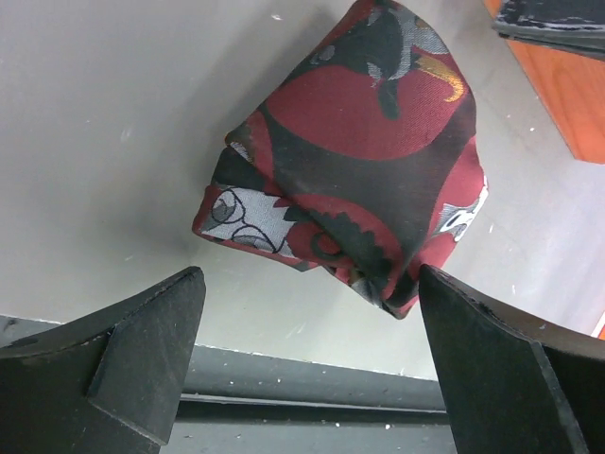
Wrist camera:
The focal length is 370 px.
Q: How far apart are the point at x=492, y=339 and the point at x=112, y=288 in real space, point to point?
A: 5.3in
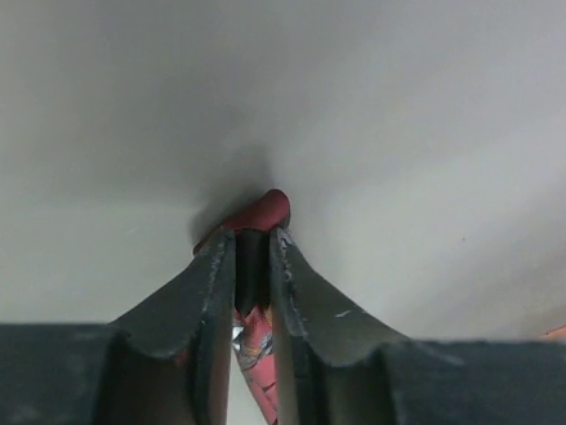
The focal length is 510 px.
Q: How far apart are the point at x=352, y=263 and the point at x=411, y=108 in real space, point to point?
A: 2.6in
